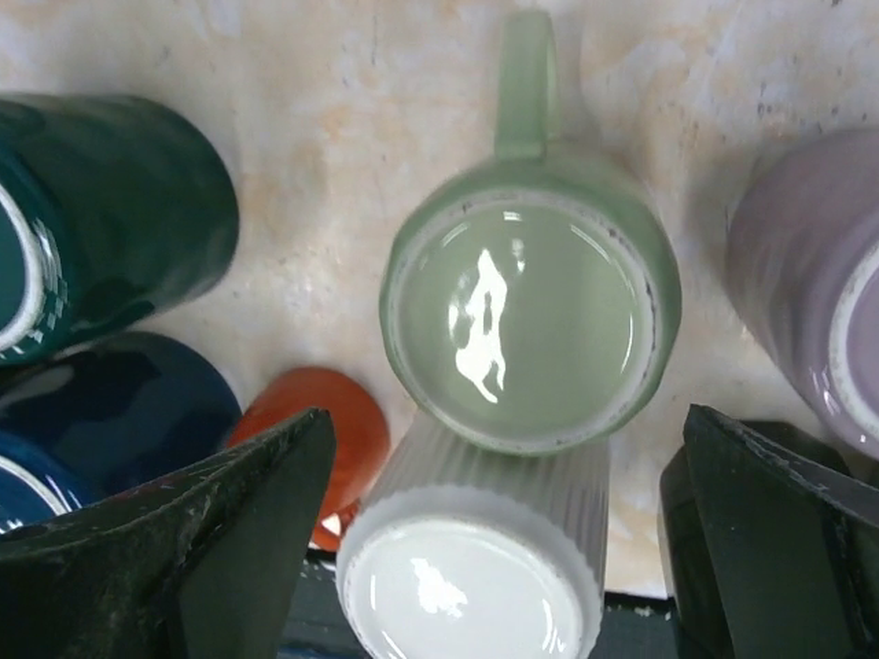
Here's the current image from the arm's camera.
1. If the gripper moved left, as seen from its wrist camera, would that carry it toward the dark green mug at pixel (92,223)?
Yes.
2. If the gripper moved sideways into the dark green mug at pixel (92,223), which side of the gripper, left or right, would trail behind the contact, as the camera sees it?
Right.
3. Would turning the camera left swing it away from or toward the small orange mug at pixel (306,387)?
Toward.
4. Pushing the blue mug at pixel (124,411) in a straight line until it touches the small orange mug at pixel (306,387): which way does the blue mug at pixel (124,411) travel in the camera's view, right or left?
Right.
5. If pixels are streamed from the bottom row upward, does the small orange mug at pixel (306,387) arrive after the dark green mug at pixel (92,223)?
No.
6. Which side of the frame should the arm head for if it wants to avoid the blue mug at pixel (124,411): right or left?
Right.
